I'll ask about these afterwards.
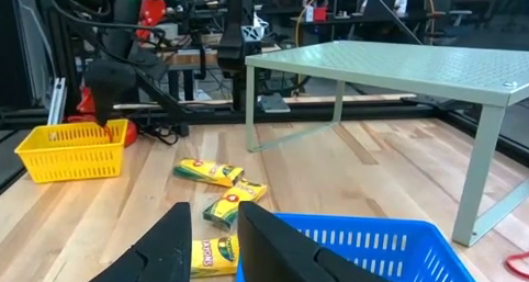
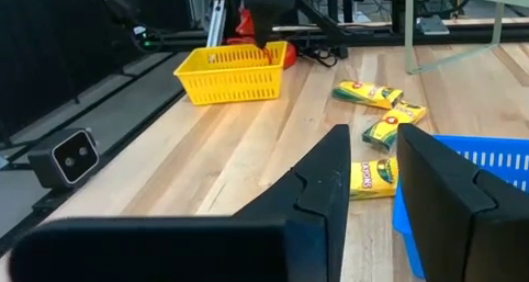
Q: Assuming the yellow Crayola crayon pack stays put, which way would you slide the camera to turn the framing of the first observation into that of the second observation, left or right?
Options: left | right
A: left
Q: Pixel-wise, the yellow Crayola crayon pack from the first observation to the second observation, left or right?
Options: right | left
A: right
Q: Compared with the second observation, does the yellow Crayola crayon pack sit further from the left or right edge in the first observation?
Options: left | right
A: right
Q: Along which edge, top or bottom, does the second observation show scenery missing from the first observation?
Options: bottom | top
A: bottom
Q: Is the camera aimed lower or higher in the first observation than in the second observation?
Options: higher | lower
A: higher
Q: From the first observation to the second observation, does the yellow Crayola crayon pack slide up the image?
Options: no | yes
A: yes
